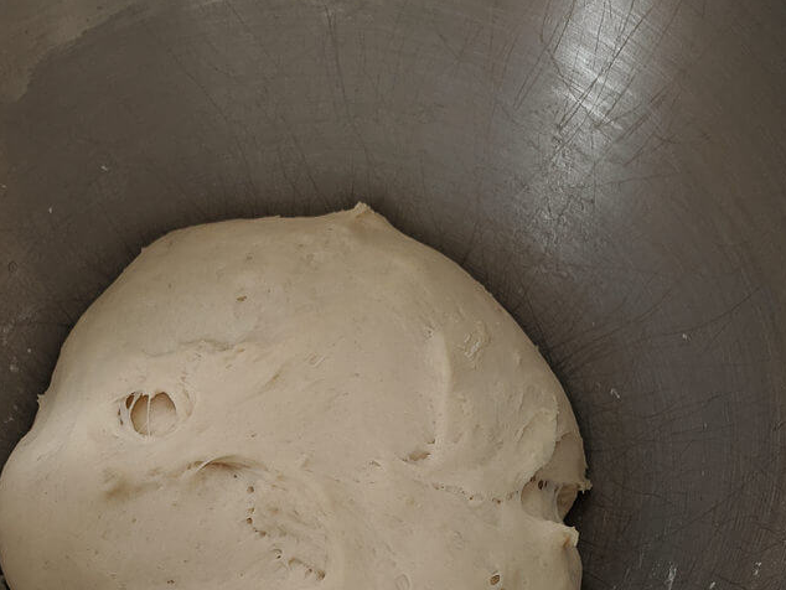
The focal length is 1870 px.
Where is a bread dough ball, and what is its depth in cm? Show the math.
Location: (299, 495)
Endpoints: (9, 460), (573, 531)
Span in pixels = √((573 - 9)² + (531 - 460)²) = 568 px
Actual span ≈ 18.1 cm
Depth = focal length × actual span / span in pixels = 1870 × 18.1 / 568 = 59.6 cm
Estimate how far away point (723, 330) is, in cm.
59.9
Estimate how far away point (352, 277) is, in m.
0.632
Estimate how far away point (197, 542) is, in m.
0.588
